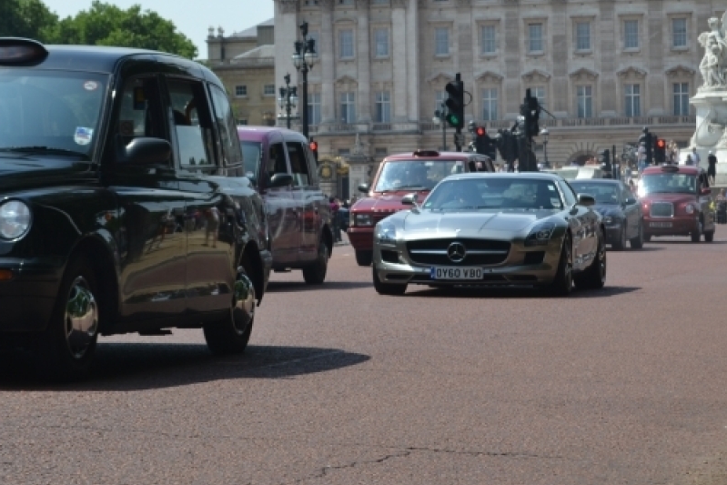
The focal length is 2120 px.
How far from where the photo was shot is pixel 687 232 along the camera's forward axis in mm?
47093

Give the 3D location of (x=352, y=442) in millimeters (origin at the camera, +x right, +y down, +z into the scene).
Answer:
(-48, 879, 9333)

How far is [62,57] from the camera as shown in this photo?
12362 millimetres

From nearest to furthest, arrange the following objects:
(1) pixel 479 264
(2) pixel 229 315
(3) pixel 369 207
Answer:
(2) pixel 229 315
(1) pixel 479 264
(3) pixel 369 207

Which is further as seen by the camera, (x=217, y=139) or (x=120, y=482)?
(x=217, y=139)

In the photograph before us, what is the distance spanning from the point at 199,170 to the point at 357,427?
375 cm

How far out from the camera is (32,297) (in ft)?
36.2

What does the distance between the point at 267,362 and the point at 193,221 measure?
1.06 meters

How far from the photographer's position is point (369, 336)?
15.9m

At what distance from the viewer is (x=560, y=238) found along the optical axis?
2169 centimetres

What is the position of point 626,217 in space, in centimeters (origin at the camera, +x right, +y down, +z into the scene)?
(483, -47, 3921)

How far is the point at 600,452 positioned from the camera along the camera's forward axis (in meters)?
9.32

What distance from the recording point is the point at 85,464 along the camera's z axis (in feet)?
27.7

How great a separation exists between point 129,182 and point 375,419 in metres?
2.63

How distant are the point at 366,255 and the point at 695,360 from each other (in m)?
17.5

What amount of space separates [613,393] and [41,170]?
133 inches

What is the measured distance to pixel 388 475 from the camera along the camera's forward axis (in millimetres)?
8385

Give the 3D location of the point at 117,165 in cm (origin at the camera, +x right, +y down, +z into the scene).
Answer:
(-140, -44, 1206)

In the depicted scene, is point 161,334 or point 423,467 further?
point 161,334

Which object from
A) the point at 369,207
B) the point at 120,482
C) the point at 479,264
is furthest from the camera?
the point at 369,207

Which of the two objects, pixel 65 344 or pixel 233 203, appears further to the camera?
pixel 233 203

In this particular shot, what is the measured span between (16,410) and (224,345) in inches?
145

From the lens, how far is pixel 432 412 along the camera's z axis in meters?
10.6
